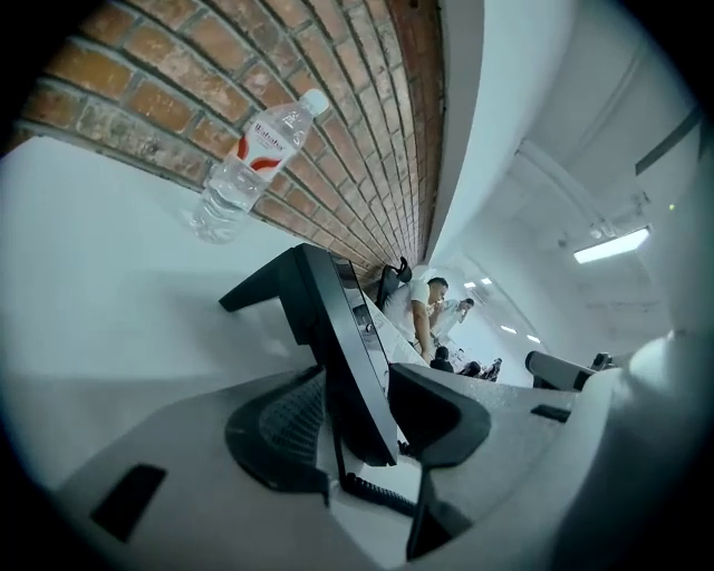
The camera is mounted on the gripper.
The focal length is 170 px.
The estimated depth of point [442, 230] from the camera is 132 cm.
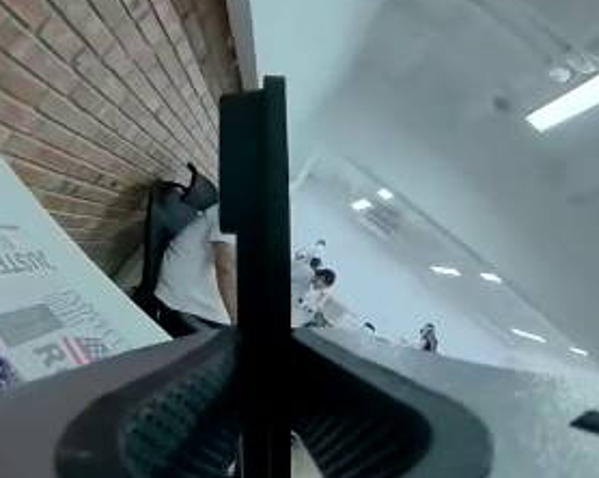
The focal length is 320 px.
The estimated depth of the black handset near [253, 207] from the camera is 10 cm.
